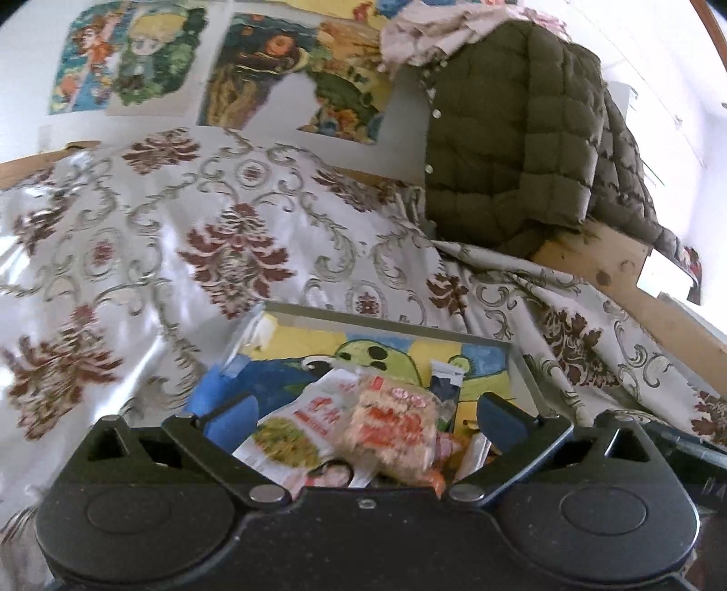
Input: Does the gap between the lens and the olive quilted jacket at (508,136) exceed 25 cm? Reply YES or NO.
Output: YES
